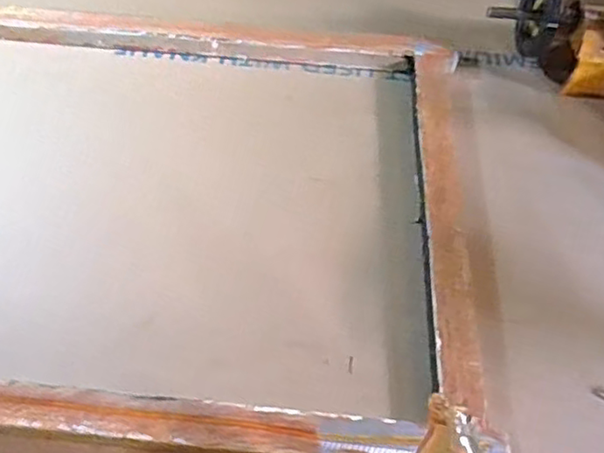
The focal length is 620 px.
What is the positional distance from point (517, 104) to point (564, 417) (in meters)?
0.392

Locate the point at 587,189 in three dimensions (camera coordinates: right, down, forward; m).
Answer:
(0.315, -0.041, 0.731)

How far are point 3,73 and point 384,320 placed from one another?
0.552 meters

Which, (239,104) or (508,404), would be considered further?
(239,104)

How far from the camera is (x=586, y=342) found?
0.629 metres

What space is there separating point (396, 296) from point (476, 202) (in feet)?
0.501

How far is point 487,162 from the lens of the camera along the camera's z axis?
0.735 meters

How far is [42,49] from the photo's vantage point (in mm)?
776

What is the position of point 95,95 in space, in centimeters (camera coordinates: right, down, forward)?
(-26.7, -16.8, 78.2)

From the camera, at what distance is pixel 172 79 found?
2.600ft

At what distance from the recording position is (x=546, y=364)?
2.018 feet

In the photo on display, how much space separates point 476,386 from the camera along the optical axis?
558mm

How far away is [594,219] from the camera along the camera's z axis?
70.9cm

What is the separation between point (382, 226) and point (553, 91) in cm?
32.0

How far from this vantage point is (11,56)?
0.766 metres

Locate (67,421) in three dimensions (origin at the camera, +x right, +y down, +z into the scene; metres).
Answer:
(-0.198, 0.164, 0.509)

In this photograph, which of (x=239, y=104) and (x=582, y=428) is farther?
(x=239, y=104)

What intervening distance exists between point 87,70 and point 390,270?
0.459 metres

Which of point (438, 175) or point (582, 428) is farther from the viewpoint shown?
point (438, 175)

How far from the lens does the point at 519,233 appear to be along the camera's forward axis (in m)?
0.691

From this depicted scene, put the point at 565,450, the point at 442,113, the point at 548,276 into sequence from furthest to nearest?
the point at 442,113, the point at 548,276, the point at 565,450

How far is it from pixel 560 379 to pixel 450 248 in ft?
0.508

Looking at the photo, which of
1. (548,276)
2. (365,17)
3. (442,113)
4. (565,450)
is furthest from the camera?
(365,17)
